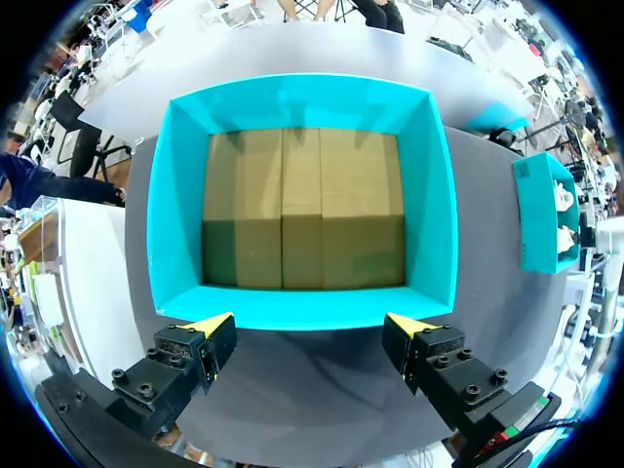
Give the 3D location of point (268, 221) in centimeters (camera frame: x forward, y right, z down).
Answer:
(33.1, -6.8, -2.8)

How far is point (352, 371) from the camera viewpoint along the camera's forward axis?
0.339 metres

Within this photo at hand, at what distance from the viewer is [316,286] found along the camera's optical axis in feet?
1.084

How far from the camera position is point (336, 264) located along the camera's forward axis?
33.1 centimetres

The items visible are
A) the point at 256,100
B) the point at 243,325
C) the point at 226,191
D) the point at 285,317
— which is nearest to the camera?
the point at 243,325

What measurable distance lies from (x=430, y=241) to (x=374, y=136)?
0.212m

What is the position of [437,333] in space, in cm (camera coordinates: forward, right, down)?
(6.5, 5.1, 3.8)

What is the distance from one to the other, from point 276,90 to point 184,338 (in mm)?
296

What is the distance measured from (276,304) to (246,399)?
295 millimetres

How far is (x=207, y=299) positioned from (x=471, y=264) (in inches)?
19.57

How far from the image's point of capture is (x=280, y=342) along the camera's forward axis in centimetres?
33.7

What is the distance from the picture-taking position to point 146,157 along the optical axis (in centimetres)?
33.1

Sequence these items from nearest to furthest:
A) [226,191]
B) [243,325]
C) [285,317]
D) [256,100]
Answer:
1. [243,325]
2. [285,317]
3. [256,100]
4. [226,191]

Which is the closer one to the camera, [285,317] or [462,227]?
[285,317]

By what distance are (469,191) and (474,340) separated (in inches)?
14.18

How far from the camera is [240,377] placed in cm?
33.6

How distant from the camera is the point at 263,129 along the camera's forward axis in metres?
0.329

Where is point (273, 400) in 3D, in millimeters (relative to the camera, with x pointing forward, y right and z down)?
(337, -79, 345)

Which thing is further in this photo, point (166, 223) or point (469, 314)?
point (469, 314)

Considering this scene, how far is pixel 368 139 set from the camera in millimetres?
331

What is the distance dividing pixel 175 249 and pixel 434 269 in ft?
1.184

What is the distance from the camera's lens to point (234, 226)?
1.084ft

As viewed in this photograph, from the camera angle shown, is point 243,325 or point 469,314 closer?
point 243,325
